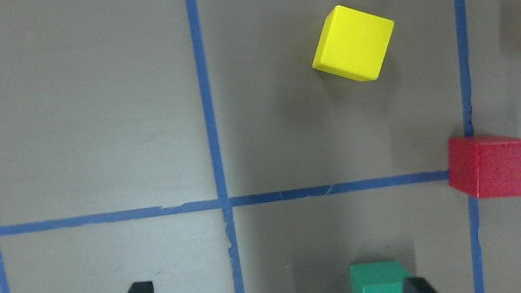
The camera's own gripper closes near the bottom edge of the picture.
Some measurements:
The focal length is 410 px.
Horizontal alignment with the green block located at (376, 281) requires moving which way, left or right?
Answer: right
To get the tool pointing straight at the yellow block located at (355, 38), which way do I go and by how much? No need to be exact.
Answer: right 8 cm, then up 12 cm
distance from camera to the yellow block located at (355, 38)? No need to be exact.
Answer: 33 cm
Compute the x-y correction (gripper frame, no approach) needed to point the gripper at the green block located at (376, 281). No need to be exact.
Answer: right 10 cm, then down 9 cm
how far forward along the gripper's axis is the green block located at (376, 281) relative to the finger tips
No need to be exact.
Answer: 19 cm
